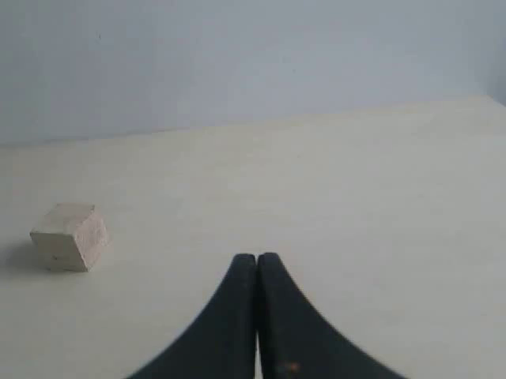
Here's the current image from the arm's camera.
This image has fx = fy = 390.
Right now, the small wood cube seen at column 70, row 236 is 32.1 centimeters from the gripper tips.
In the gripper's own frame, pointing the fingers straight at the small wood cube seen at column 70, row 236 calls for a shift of 17.6 centimeters left and 11.7 centimeters down.
